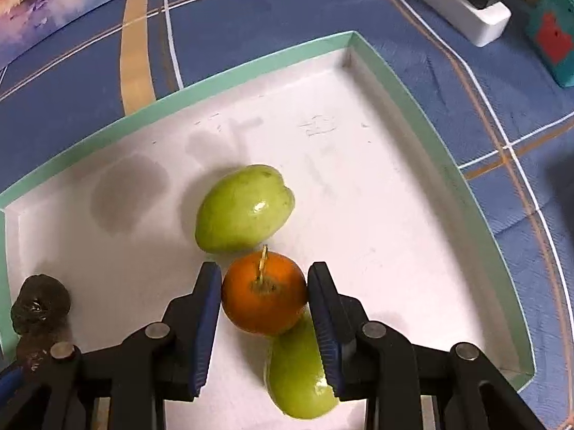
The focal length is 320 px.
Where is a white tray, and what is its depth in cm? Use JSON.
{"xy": [103, 218], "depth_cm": 18.8}
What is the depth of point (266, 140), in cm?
18.9
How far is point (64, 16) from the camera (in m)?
0.273
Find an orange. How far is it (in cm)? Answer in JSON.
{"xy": [263, 286], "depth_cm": 11.3}
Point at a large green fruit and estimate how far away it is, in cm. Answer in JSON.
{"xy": [249, 204], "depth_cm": 14.1}
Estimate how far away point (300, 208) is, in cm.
17.2
